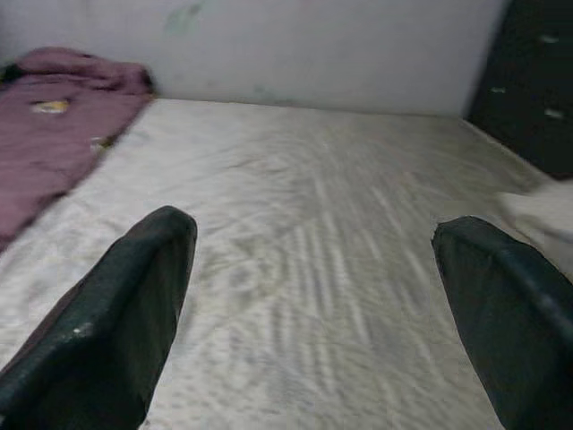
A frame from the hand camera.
How far are point (173, 247) and point (5, 136) from each other?
[A] 390.6 inches
[B] 89.4 inches
[C] 42.7 inches
[D] 186.8 inches
[C] 42.7 inches
I want to know how far point (234, 232) is from the camera.
[A] 123.0 inches
[B] 74.8 inches
[C] 27.6 inches
[D] 45.5 inches
[C] 27.6 inches
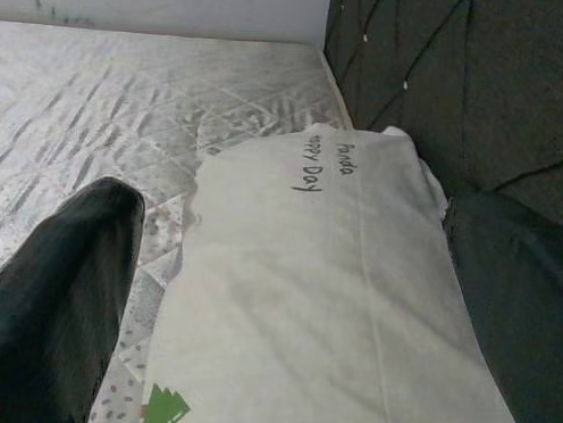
How far are point (486, 41) and point (199, 400) from each other?
[A] 7.9 inches
[B] 17.2 inches
[B] 17.2 inches
I want to know how far point (131, 218) is from the camera.
[A] 2.2 inches
[B] 1.4 inches
[C] 0.9 inches
[D] 3.5 inches
[D] 3.5 inches
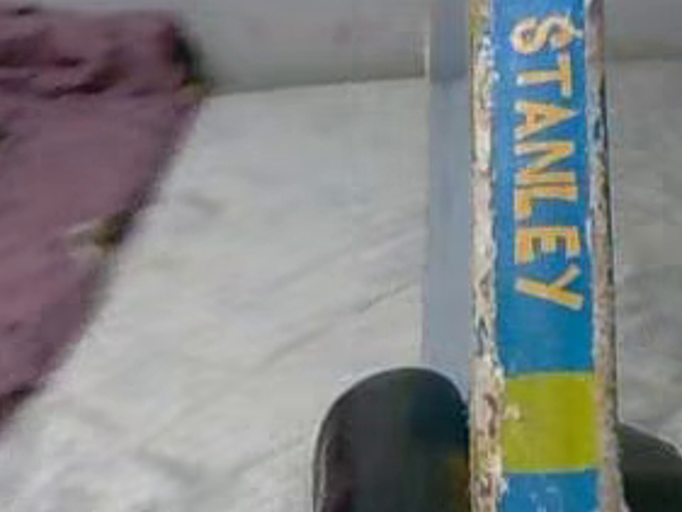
How far are point (586, 154) and point (219, 214) from each other?
[A] 38.6 inches
[B] 24.3 inches
[A] 38.6 inches
I want to know how far point (120, 486) is from the camera.
[A] 6.3 inches
[B] 26.5 inches
[C] 12.9 inches
[B] 26.5 inches
